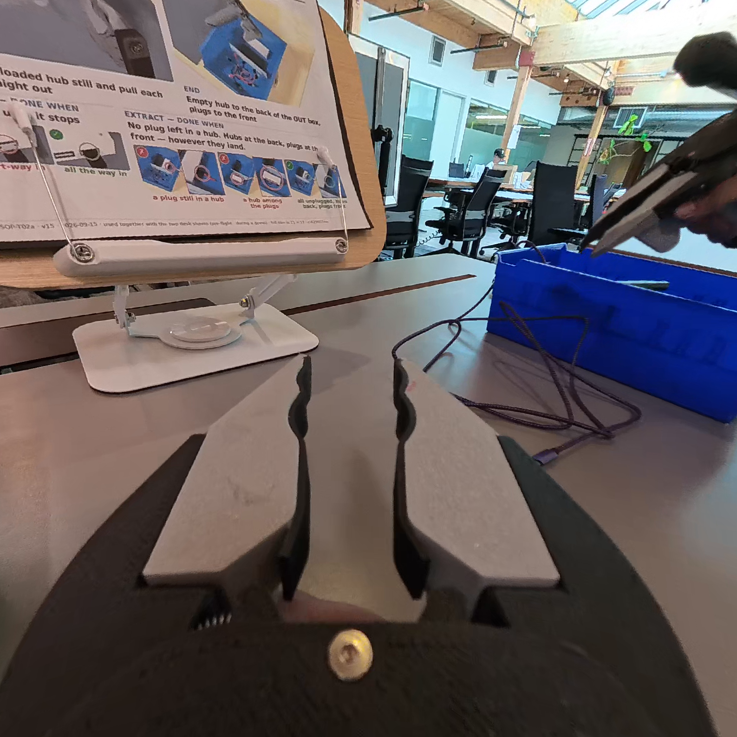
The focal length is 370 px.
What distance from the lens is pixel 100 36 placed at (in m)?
0.256

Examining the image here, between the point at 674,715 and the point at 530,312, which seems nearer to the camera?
the point at 674,715

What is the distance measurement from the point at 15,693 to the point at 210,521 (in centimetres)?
3.2

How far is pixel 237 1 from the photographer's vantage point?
31.5 centimetres

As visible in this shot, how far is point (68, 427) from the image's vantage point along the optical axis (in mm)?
263

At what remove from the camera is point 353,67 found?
1.267ft

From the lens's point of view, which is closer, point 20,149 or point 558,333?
point 20,149

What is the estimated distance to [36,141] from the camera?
23.0cm

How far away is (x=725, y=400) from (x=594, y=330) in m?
0.128

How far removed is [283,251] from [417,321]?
272 millimetres

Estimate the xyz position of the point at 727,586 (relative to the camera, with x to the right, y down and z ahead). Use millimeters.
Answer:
(201, 123, 210)

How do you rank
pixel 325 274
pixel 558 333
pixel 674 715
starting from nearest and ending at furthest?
pixel 674 715 → pixel 558 333 → pixel 325 274

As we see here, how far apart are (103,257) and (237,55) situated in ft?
0.675

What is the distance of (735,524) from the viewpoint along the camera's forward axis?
0.833 feet

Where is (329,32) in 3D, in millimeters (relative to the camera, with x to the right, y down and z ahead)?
(-38, -307, 368)

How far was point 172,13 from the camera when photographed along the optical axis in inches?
11.19

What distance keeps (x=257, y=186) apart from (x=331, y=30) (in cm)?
18.3

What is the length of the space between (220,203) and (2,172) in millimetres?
124

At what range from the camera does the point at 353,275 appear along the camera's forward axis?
718 mm

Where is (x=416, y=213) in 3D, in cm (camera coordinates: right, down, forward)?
(40.0, -131.3, 335.0)

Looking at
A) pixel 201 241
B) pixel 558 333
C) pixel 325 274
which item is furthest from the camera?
pixel 325 274

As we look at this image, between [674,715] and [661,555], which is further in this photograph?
[661,555]

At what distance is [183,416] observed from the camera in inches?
11.33
